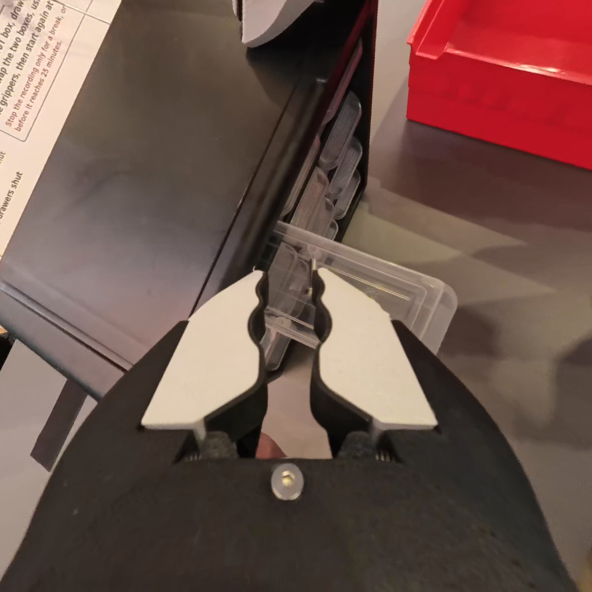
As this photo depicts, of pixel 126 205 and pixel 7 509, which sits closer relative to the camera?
pixel 126 205

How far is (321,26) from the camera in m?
0.13

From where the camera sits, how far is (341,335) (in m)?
0.09

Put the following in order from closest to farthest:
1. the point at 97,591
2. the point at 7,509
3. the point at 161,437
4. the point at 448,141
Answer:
the point at 97,591 → the point at 161,437 → the point at 448,141 → the point at 7,509

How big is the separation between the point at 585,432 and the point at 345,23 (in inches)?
15.13

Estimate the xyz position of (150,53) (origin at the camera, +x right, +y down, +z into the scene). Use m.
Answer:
(-0.088, -0.146, 0.159)

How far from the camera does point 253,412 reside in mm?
75

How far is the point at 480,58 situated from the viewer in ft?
0.75

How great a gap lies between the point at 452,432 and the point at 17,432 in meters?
0.63

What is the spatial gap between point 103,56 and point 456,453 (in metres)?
0.27

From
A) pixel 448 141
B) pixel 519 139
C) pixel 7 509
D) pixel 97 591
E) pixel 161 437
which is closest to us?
pixel 97 591

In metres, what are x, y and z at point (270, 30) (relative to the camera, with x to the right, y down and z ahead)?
(-0.012, -0.125, 0.126)

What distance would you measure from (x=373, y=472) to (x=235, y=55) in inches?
7.60

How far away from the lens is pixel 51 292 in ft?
0.50

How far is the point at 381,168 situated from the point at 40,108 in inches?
13.10

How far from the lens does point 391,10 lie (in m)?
0.36

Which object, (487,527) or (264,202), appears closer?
(487,527)

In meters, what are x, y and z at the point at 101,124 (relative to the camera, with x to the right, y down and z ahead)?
(-0.120, -0.105, 0.161)

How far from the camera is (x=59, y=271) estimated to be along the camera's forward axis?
15.4 cm

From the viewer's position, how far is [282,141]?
132 mm

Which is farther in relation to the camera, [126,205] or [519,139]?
[519,139]

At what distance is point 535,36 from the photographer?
1.024ft

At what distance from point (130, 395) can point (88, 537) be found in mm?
30
